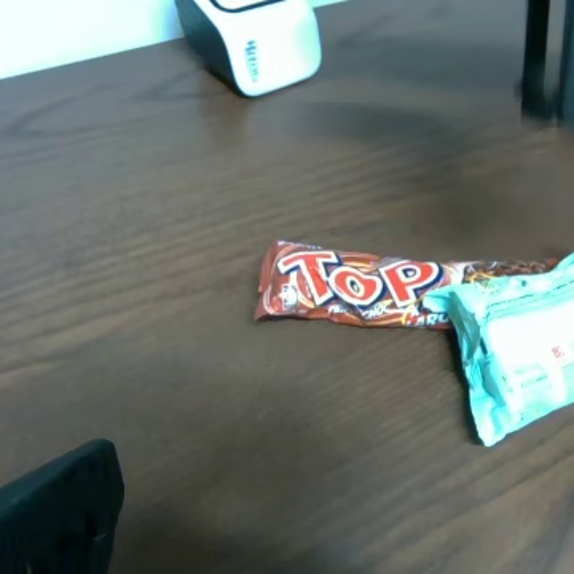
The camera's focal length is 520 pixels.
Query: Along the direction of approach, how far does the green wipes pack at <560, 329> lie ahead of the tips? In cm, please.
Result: 14.1 centimetres
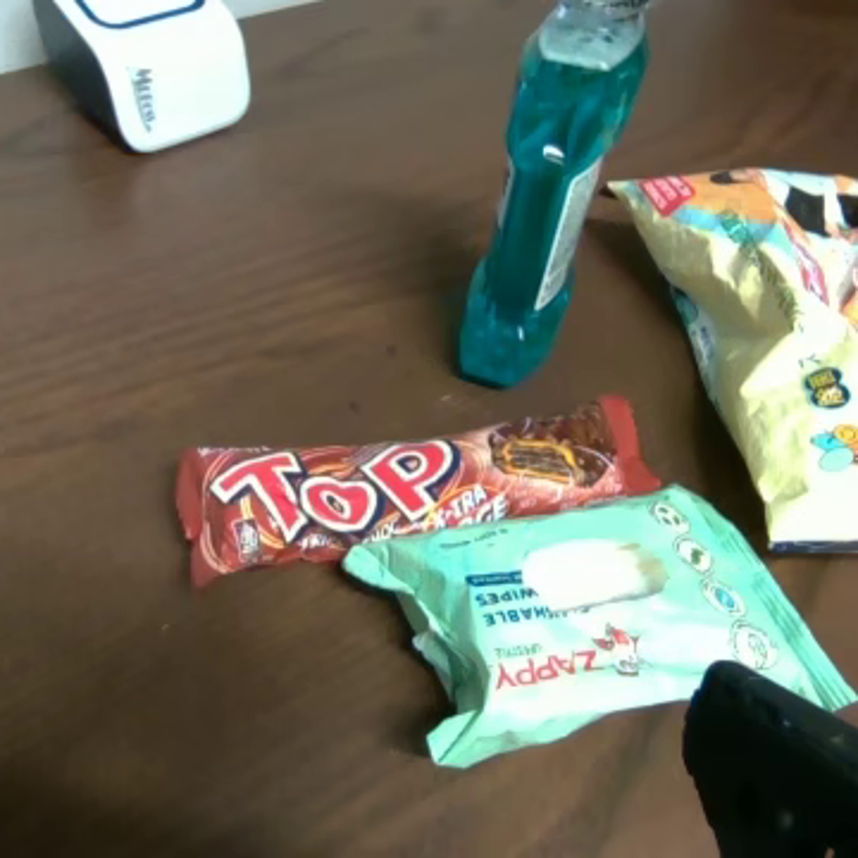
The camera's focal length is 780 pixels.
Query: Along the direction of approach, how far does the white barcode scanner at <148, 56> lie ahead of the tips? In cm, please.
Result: 38.7 centimetres
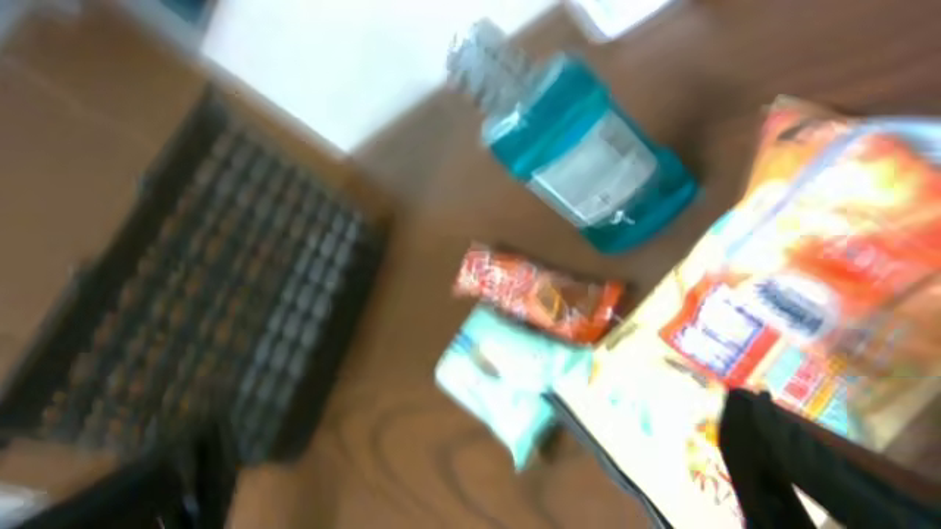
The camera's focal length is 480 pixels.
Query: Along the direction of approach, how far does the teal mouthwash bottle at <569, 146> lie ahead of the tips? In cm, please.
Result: 19.6 centimetres
